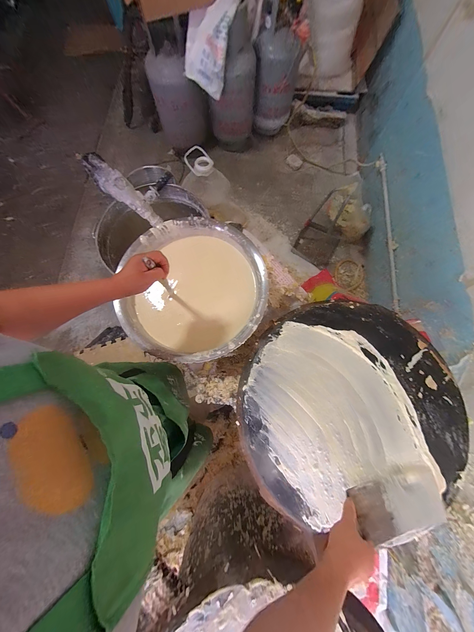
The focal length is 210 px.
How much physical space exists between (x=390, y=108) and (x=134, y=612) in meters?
2.293

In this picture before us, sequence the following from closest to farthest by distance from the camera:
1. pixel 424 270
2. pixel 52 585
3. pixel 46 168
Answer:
1. pixel 52 585
2. pixel 424 270
3. pixel 46 168

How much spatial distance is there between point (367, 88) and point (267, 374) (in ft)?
8.454

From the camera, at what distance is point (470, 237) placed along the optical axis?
0.812 metres

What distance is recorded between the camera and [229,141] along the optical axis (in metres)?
1.885

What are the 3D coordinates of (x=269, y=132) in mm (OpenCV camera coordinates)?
(279, -1592, 1860)

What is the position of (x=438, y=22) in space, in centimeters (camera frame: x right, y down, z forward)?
(103.8, -151.3, 110.3)

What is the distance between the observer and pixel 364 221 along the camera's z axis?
4.712ft

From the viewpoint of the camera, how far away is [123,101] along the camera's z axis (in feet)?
5.688

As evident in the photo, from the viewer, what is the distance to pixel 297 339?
636mm

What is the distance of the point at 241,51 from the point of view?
1.317 m

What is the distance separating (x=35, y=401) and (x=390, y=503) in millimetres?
739

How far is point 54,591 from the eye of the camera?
0.455 ft

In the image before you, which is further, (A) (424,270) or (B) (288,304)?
(A) (424,270)

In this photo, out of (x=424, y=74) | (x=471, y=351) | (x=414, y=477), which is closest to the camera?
(x=414, y=477)

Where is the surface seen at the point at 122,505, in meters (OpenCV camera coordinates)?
(-0.108, 0.178, 0.201)

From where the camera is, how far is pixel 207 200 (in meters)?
1.406

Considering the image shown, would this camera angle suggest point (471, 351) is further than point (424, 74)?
No

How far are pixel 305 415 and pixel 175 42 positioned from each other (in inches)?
79.11

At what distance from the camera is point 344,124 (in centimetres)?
188.9

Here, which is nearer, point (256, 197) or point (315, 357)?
point (315, 357)

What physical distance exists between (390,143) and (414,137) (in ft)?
0.536

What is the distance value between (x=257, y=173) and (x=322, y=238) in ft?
2.577
